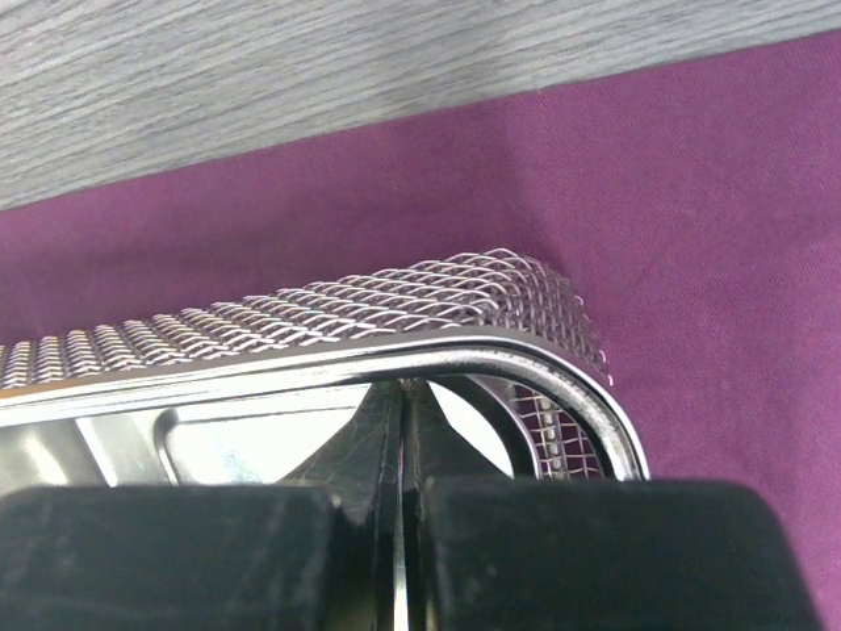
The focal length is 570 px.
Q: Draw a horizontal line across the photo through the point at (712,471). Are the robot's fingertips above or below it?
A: above
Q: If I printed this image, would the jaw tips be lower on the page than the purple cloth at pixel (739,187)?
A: yes
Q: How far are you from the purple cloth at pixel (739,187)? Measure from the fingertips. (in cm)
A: 9.4 cm
